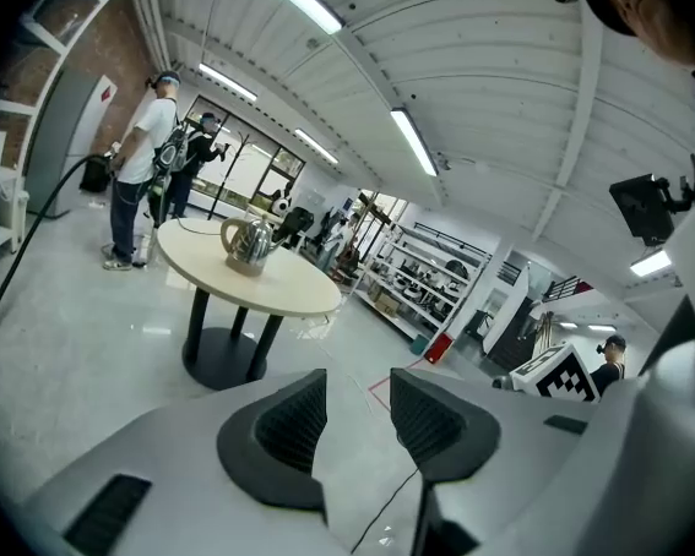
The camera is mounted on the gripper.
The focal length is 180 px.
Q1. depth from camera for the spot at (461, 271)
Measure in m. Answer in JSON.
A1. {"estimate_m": 2.807}

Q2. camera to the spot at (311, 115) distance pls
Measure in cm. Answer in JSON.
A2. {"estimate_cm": 282.2}

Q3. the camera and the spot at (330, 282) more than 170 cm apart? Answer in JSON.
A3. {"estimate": false}

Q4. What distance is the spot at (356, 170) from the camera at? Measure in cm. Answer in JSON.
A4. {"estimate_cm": 451.1}

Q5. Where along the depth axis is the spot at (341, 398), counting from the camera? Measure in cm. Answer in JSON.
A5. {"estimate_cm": 127.0}

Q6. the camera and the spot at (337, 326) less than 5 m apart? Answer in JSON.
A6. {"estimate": true}

